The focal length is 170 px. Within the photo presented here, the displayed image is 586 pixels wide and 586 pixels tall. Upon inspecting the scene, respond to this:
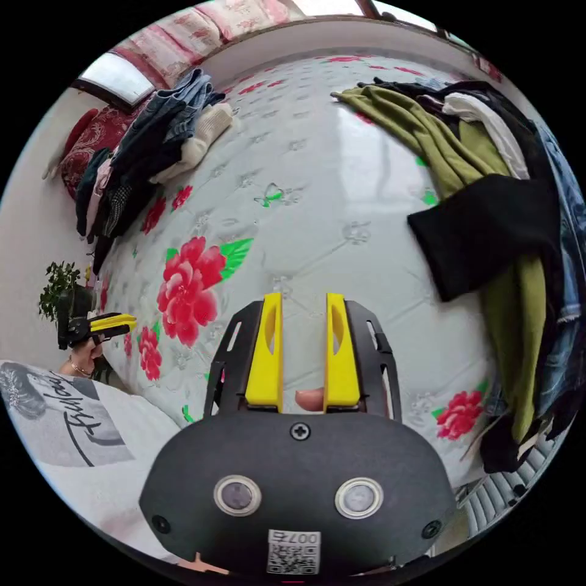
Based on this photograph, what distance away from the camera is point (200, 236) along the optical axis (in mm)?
271

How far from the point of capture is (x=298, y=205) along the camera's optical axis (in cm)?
21.4

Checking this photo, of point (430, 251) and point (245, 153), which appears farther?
point (245, 153)

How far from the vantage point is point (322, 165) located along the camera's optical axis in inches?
8.36

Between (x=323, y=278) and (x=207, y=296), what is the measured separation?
0.173 metres

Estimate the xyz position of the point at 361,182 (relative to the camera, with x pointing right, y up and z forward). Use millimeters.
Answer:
(92, 157, 190)

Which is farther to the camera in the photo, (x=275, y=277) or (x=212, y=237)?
(x=212, y=237)

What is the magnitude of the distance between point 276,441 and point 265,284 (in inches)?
7.21

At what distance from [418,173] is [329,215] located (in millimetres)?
154

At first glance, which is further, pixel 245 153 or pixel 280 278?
pixel 245 153

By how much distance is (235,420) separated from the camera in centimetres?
4.5

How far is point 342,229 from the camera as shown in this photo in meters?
0.191

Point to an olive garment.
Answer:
(427, 140)

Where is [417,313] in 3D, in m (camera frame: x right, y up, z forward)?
(0.133, -0.016, 0.155)

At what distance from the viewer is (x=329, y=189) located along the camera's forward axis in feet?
0.668

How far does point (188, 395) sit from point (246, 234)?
284 mm

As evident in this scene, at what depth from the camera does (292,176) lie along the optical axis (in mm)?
227

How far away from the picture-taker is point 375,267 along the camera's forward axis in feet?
0.573
